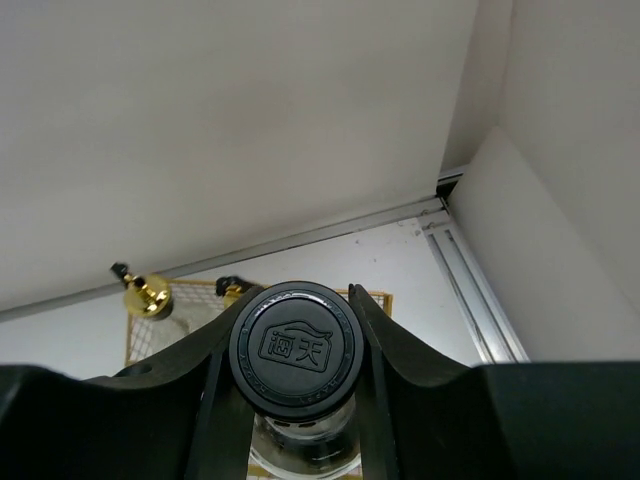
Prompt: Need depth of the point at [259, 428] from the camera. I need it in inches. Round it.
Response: 5 inches.

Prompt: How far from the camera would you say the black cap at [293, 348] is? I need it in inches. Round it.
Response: 4 inches.

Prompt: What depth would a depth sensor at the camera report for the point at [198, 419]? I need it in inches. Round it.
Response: 3 inches.

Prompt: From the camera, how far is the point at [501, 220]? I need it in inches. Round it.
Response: 24 inches.

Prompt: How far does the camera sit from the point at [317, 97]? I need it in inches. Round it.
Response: 19 inches.

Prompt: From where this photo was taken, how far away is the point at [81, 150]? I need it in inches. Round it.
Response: 18 inches.

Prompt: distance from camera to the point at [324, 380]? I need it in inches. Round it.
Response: 4 inches.

